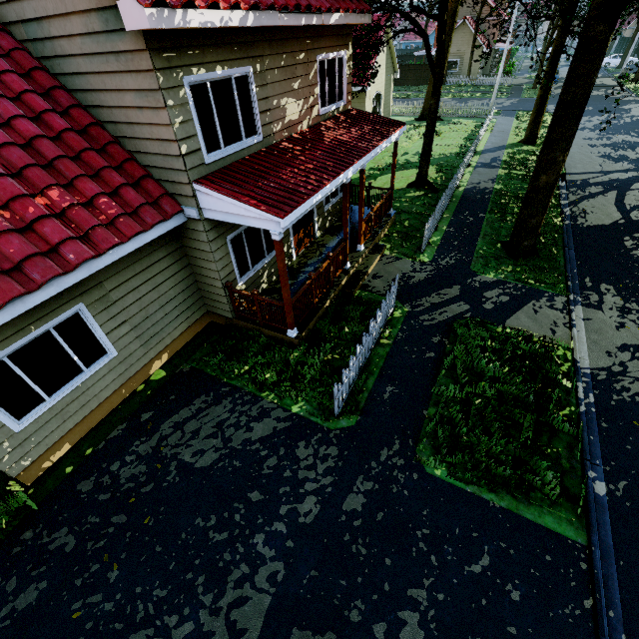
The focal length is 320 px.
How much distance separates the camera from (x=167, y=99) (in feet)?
17.5

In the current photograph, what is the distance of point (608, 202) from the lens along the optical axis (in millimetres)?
13875

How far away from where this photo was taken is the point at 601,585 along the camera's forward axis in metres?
4.55

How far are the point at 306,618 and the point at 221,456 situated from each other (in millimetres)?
2818

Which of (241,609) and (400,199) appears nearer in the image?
(241,609)

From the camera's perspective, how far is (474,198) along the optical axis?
14.7 m

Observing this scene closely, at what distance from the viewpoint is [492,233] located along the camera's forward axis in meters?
12.2

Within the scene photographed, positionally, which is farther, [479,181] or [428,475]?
[479,181]

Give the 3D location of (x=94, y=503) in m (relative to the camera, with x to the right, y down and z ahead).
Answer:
(-3.91, 3.20, 5.55)

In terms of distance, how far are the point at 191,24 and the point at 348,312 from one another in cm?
651

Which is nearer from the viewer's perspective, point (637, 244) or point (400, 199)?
point (637, 244)

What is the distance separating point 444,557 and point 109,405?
702 centimetres

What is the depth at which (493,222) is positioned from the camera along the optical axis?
506 inches

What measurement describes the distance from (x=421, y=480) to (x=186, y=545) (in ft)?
13.2

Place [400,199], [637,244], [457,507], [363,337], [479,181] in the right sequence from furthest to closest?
[479,181], [400,199], [637,244], [363,337], [457,507]

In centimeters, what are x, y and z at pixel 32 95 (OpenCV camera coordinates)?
(-508, -397, 566)

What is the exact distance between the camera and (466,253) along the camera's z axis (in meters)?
11.2

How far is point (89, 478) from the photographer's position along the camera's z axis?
5.88 m

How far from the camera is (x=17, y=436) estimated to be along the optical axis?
5.50 metres

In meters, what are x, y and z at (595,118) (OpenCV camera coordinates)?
(21.78, -15.87, 25.20)

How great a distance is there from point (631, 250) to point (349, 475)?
12.5 meters

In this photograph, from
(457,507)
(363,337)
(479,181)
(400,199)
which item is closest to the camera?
(457,507)

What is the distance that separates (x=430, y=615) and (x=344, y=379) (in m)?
3.66
